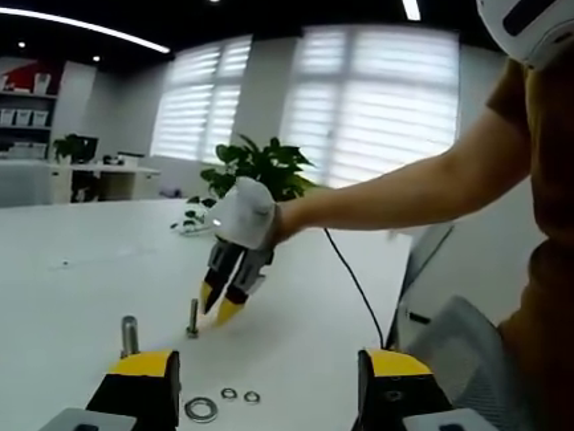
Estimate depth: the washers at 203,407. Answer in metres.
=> About 0.241 metres.
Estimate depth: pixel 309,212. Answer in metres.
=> About 0.372 metres.
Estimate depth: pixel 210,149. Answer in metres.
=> About 3.041 metres.
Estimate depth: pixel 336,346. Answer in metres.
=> About 0.429 metres.
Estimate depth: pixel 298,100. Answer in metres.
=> About 2.497 metres.
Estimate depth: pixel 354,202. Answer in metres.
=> About 0.355 metres.
